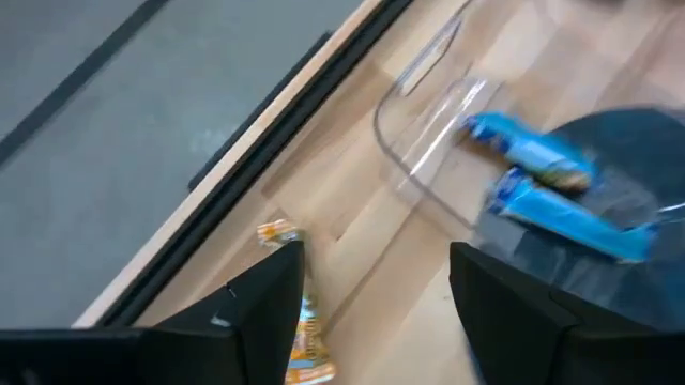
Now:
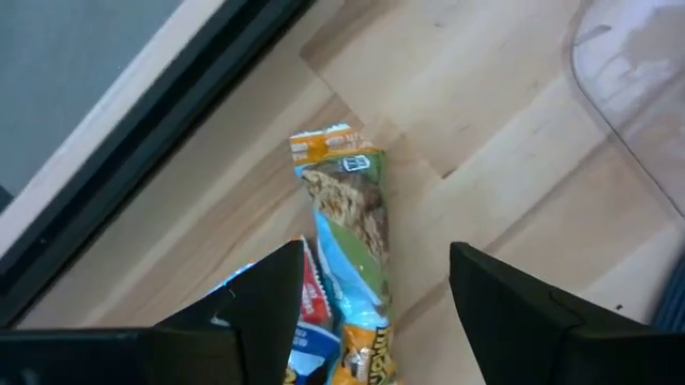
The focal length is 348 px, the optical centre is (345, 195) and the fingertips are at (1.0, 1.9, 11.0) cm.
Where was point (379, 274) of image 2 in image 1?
[307, 288]
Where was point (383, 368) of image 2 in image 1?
[315, 345]
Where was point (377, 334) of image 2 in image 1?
[307, 321]
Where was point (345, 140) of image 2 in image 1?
[283, 226]
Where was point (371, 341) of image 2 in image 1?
[306, 326]
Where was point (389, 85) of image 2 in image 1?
[303, 200]
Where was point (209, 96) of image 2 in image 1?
[218, 215]
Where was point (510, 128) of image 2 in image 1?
[364, 212]
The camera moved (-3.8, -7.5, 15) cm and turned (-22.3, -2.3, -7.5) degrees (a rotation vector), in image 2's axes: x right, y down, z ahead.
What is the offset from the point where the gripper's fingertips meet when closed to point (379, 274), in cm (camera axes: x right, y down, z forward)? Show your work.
Match in image 1: (307, 288)
Lens distortion: small
With the camera's turn undone = (307, 288) rotated by (22.3, 2.3, 7.5) degrees = (319, 146)
Shift in y = 146 - 274 = -128 px
Pixels from centre = 146 - 195 = -49 px
Depth = (focal length * move down - pixels from centre * move ahead) / shift = (348 * (-7.5) - (-49) * 15) / (-128) = (-2610 - (-735)) / (-128) = -1875 / (-128) = 14.6 cm
Right of the camera = (x - centre x) * depth / focal length = (379 - 345) * 14.6 / 348 = 1.4 cm
Down from the camera = (y - centre y) * depth / focal length = (274 - 195) * 14.6 / 348 = 3.3 cm
Offset = (right, down, depth) - fingertips = (1.4, 3.3, 14.6) - (1.0, 1.9, 11.0) = (0.4, 1.4, 3.6) cm
Would the fingertips close on that exact spot? no
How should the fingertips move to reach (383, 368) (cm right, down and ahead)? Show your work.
Match in image 1: (315, 345)
Lens distortion: small
With the camera's turn undone = (315, 345) rotated by (22.3, 2.3, 7.5) degrees = (322, 198)
Shift in y = 198 - 368 = -170 px
Pixels from centre = 198 - 195 = 3 px
Depth = (focal length * move down - pixels from centre * move ahead) / shift = (348 * (-7.5) - 3 * 15) / (-170) = (-2610 - 45) / (-170) = -2655 / (-170) = 15.6 cm
Right of the camera = (x - centre x) * depth / focal length = (383 - 345) * 15.6 / 348 = 1.7 cm
Down from the camera = (y - centre y) * depth / focal length = (368 - 195) * 15.6 / 348 = 7.8 cm
Offset = (right, down, depth) - fingertips = (1.7, 7.8, 15.6) - (1.0, 1.9, 11.0) = (0.7, 5.9, 4.6) cm
Would the fingertips close on that exact spot? no
